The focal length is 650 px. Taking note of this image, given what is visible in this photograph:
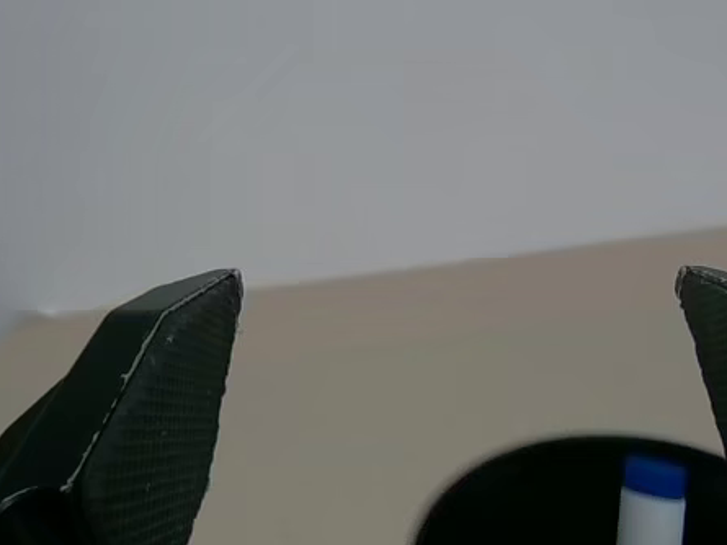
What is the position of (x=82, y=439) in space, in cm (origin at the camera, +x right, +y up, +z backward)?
(-2.6, -1.6, -6.2)

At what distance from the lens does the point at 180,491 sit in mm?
80

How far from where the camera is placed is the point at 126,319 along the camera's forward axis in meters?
0.077

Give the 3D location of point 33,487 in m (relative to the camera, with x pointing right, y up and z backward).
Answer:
(-0.029, -0.019, -0.060)

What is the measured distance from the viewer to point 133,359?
0.070 m

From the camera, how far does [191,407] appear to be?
0.083 metres

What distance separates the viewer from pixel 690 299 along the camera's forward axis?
98 mm

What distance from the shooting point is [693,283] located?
96mm

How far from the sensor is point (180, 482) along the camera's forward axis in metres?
0.080

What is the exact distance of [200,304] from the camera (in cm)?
8.8

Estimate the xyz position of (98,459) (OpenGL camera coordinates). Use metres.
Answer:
(-0.025, -0.017, -0.062)

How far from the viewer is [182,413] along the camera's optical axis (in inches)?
3.15
